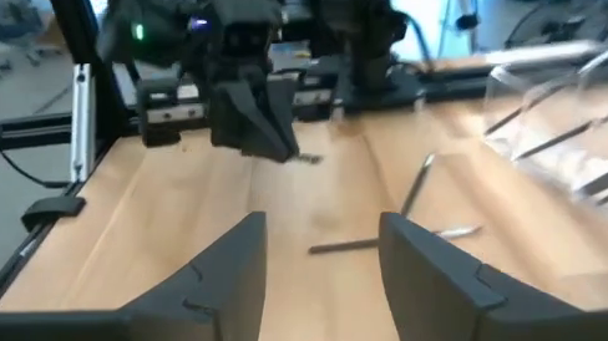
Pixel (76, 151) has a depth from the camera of 0.474 meters.
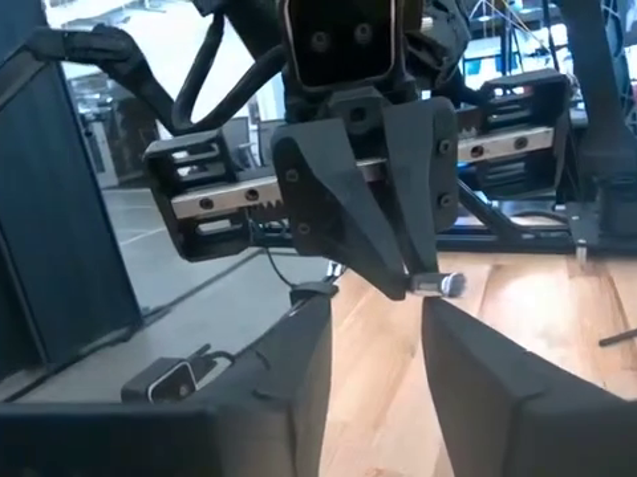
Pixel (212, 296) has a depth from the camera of 2.743 meters.
